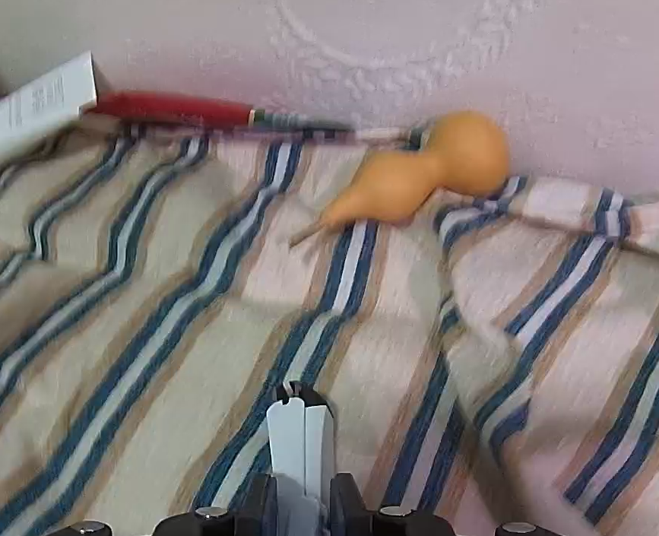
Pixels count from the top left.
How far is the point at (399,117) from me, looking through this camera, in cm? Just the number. 30.7
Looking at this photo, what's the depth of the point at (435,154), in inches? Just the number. 10.6
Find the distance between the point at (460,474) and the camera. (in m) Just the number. 0.180
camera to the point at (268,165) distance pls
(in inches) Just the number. 12.5
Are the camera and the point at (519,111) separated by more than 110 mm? yes
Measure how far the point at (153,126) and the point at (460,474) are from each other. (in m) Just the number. 0.276
